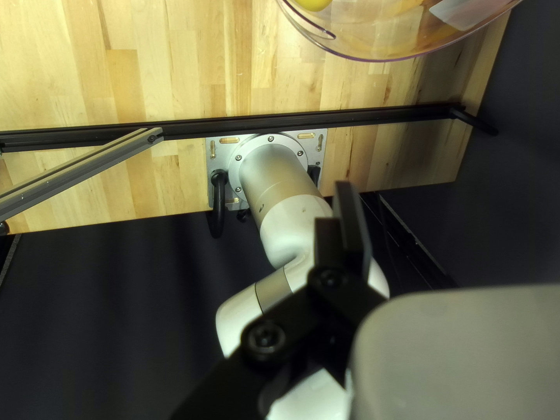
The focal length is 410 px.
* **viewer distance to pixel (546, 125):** 60 cm.
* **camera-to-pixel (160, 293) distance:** 79 cm.
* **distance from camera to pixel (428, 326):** 7 cm.
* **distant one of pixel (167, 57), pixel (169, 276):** Pixel (169, 276).
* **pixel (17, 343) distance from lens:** 70 cm.
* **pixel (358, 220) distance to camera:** 12 cm.
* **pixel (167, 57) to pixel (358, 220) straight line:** 48 cm.
